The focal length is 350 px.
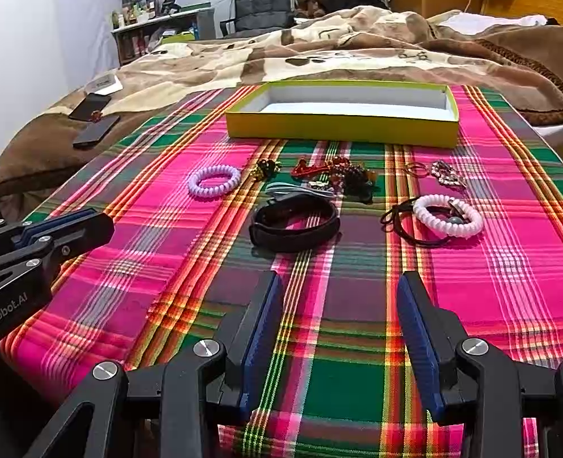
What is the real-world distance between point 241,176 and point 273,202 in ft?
0.286

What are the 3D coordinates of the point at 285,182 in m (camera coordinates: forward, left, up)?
(0.329, -0.003, 0.043)

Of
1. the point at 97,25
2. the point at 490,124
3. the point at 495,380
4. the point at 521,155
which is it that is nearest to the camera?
the point at 495,380

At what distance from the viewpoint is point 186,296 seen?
225 millimetres

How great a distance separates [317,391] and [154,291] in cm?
13.1

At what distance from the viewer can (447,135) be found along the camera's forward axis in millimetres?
336

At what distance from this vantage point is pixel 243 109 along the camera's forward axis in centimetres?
45.9

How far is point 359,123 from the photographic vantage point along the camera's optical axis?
364 millimetres

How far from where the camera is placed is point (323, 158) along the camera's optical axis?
35.7cm

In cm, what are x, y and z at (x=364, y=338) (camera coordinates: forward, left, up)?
(18.1, -4.4, -6.1)

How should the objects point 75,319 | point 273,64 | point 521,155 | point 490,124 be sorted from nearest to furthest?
point 75,319 → point 521,155 → point 490,124 → point 273,64

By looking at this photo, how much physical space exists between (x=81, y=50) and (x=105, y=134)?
1746 millimetres

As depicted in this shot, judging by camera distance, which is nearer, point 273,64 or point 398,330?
point 398,330

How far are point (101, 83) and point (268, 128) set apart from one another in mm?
855

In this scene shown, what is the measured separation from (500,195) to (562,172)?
0.102m

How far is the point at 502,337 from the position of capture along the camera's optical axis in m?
0.160

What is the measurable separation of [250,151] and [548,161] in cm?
34.2

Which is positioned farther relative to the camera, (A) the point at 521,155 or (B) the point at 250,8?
(B) the point at 250,8

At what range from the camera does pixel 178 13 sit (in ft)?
7.068

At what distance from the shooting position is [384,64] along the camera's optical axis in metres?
0.874

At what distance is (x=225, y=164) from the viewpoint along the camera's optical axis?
37.5 centimetres

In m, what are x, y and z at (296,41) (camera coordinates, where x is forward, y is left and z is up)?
(1.317, -0.042, 0.784)

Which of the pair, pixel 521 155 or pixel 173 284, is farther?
pixel 521 155
